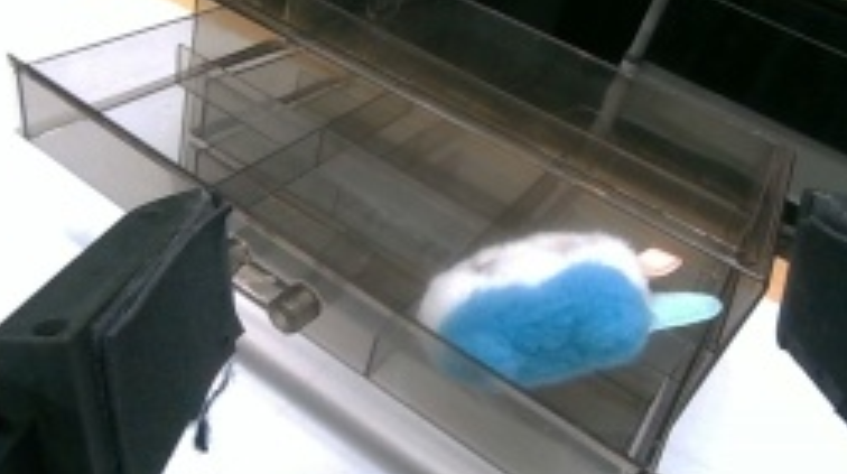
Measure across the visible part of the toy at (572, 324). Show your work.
Actual span: about 4.1 cm
Edges: (548, 233), (587, 376)
Apparent span = sqrt((587 - 548)^2 + (376 - 233)^2) = 148 px
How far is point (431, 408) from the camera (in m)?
0.193
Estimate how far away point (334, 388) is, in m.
0.278
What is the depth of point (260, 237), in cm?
19.7
